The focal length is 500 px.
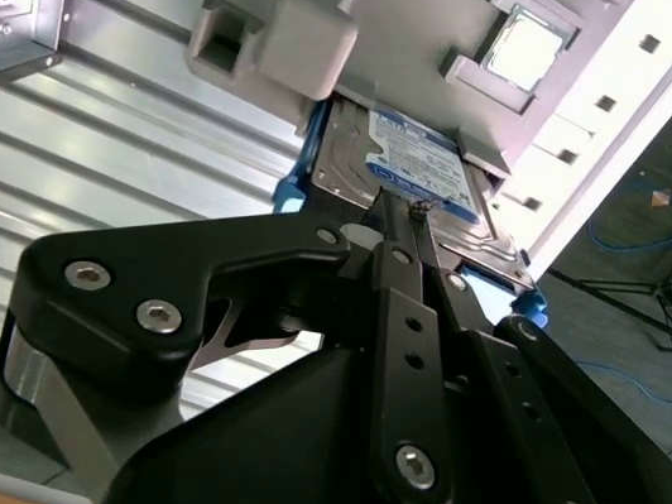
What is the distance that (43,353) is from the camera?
0.248 feet

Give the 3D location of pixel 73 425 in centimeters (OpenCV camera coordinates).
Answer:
(-3.8, 2.5, 7.3)

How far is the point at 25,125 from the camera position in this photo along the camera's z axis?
0.344m

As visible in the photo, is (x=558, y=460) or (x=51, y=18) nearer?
(x=558, y=460)

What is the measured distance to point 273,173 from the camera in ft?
1.148

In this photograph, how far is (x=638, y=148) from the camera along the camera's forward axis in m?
0.320

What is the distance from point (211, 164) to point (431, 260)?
25.4cm

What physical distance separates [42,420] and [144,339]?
29 mm

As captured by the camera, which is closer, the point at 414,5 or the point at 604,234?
the point at 414,5

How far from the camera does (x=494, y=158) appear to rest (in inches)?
11.93

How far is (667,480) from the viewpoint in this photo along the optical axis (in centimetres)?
8.4

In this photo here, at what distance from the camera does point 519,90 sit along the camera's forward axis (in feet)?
0.956

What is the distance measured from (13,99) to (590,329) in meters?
1.478

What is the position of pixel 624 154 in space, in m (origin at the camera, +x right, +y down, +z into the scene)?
(0.193, -0.065, 0.323)

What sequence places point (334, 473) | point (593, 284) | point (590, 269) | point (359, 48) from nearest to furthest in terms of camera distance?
point (334, 473)
point (359, 48)
point (593, 284)
point (590, 269)

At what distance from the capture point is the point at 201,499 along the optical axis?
0.184 feet

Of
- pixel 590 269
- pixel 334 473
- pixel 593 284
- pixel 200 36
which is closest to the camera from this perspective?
pixel 334 473

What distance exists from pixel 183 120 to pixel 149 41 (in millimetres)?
51

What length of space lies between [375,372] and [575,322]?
1.510 metres

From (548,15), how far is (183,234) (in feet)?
0.856

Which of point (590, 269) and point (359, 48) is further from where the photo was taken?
point (590, 269)

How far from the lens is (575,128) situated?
317mm

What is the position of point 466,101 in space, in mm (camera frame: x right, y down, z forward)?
(81, -93, 305)
